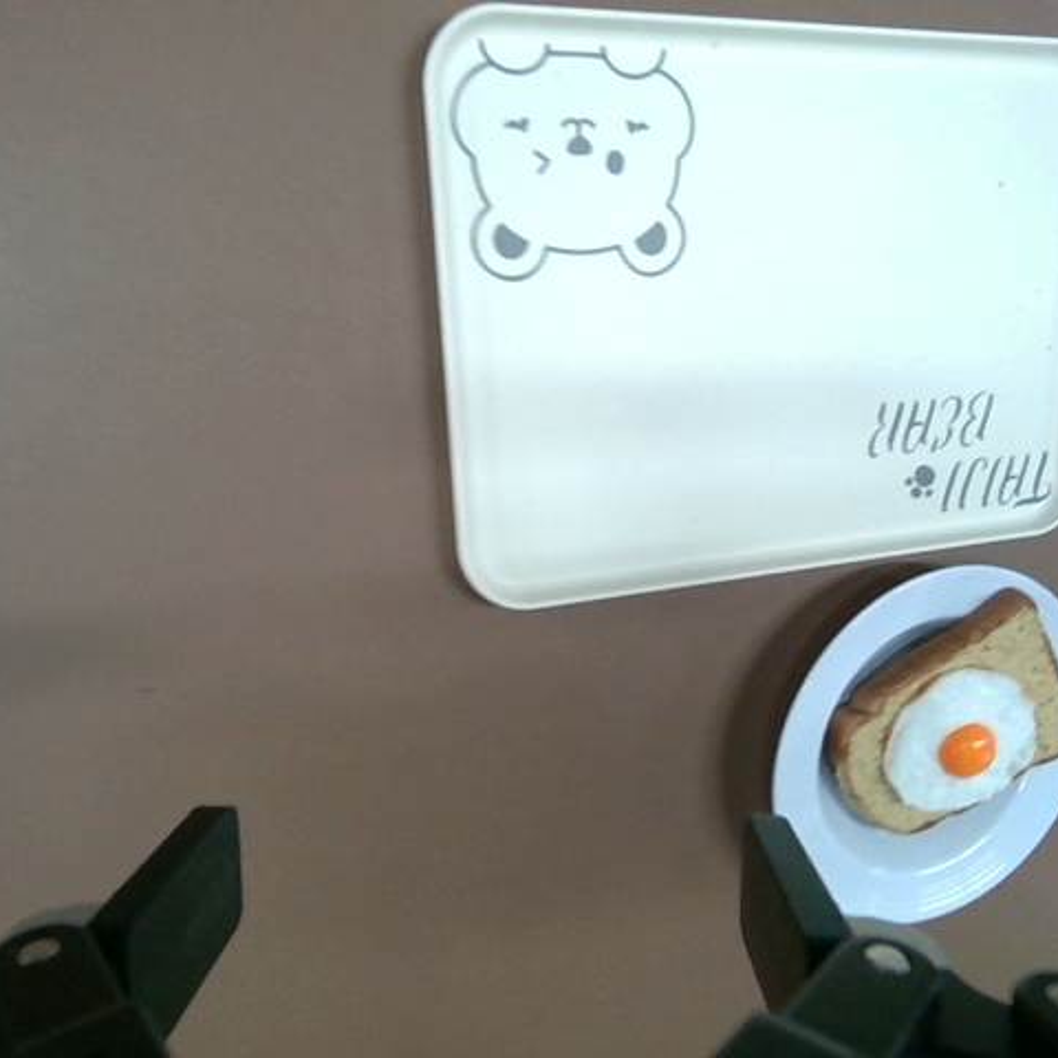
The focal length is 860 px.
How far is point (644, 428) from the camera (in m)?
0.424
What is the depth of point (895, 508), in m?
0.478
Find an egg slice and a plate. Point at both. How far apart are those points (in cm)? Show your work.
Egg slice: pixel (964, 737), depth ≈ 47.0 cm
Plate: pixel (772, 274), depth ≈ 42.7 cm
Gap across the image ≈ 26.9 cm
Depth gap = 47.0 − 42.7 = 4.3 cm
Total distance = √(gap across the image² + depth gap²) = √(26.9² + 4.3²) = 27.2 cm
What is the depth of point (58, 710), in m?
0.373
